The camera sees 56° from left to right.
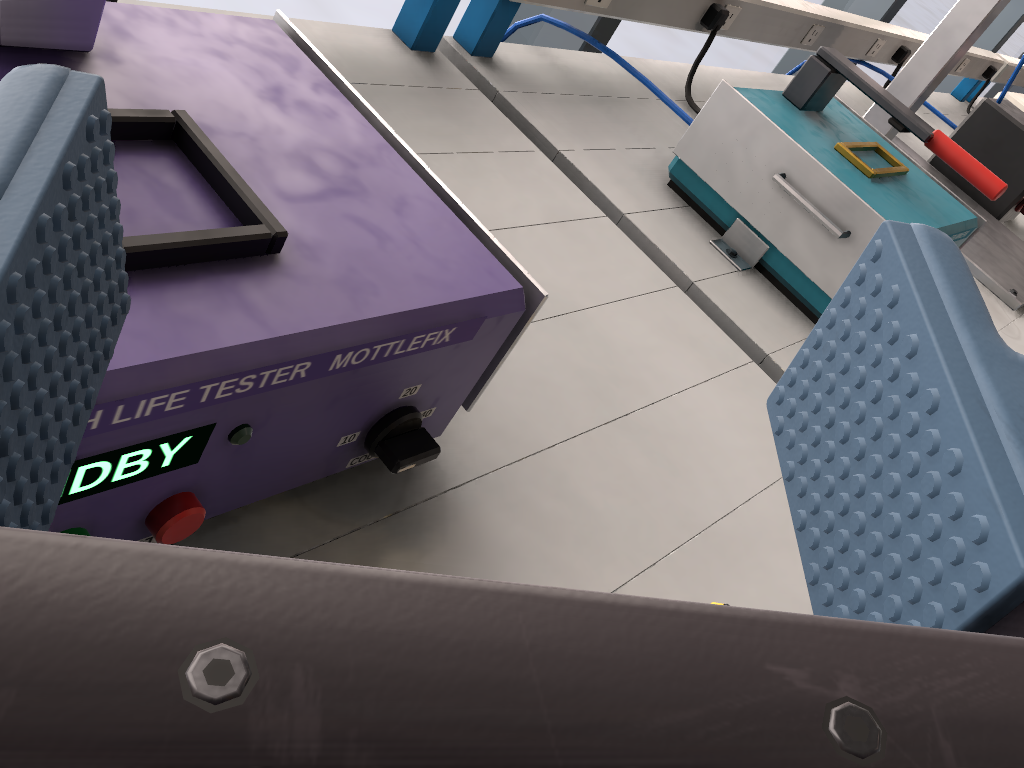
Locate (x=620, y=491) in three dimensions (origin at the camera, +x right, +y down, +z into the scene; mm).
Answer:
(68, 67, 607)

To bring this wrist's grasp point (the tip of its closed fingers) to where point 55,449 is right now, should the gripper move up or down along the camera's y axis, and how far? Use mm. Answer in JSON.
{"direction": "down", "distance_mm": 23}

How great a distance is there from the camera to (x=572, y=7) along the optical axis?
3.394 ft

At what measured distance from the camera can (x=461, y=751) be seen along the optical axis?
6.1cm

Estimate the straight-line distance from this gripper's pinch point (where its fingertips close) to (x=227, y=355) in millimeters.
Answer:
237

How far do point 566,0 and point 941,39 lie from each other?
0.751 m

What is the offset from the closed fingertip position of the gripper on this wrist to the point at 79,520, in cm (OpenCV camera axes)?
(-15.3, 6.5, 22.0)

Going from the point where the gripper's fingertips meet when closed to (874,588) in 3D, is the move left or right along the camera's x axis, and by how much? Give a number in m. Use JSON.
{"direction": "right", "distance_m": 0.045}

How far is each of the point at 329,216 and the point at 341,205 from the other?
0.55 inches

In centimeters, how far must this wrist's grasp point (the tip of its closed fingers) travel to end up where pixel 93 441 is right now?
23.5

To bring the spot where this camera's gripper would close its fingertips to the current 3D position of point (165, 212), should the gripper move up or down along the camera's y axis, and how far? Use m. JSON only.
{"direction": "up", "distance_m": 0.051}

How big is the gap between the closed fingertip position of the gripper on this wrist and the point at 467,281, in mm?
328

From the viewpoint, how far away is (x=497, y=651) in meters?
0.066

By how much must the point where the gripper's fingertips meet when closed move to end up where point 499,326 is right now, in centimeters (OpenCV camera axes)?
(-0.3, -1.2, 34.4)

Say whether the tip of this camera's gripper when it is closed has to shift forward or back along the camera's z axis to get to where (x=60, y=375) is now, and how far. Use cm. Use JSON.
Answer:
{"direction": "back", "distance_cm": 2.4}

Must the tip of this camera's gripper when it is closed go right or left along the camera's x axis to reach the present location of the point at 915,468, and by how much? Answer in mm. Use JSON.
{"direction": "right", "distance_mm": 48}

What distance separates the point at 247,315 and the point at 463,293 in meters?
0.115

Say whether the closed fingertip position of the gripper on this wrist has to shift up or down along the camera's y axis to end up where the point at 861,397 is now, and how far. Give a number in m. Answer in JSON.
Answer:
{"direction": "down", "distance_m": 0.018}

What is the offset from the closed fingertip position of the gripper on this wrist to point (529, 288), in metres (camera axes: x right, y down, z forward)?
(0.012, -0.032, 0.356)

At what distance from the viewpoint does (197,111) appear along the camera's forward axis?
1.456 ft
